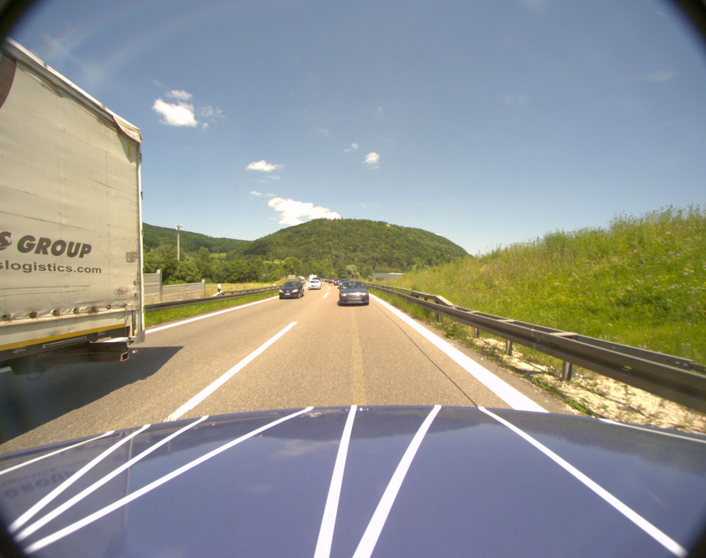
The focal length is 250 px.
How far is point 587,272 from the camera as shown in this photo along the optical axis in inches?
338

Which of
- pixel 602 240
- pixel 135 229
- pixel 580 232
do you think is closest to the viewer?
pixel 135 229

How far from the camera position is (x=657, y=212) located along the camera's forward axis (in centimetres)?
848

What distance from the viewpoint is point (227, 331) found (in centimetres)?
836

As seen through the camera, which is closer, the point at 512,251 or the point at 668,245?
the point at 668,245

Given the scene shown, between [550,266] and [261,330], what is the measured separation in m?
11.9

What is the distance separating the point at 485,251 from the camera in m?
17.0

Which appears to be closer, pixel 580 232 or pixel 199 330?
pixel 199 330

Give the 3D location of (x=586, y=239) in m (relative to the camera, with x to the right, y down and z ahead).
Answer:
(10.30, -1.85, 11.01)

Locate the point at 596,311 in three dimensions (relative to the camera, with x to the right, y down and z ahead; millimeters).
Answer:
(6460, 794, 6630)

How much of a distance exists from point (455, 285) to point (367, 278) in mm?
22179

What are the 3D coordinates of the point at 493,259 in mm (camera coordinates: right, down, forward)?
(8597, -1364, 15287)

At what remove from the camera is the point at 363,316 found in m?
10.7

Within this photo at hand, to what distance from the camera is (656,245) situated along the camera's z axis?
24.7 ft

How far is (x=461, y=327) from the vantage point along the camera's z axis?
5.84 metres

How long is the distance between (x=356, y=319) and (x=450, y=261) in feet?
49.1

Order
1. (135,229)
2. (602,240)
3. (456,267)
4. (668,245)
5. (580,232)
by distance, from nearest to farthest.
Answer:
(135,229), (668,245), (602,240), (580,232), (456,267)

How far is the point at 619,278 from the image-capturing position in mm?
7686

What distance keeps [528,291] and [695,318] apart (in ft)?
16.7

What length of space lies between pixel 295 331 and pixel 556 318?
788 cm

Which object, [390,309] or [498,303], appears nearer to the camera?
[498,303]

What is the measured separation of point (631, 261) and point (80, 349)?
1301 centimetres

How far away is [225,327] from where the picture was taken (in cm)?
914
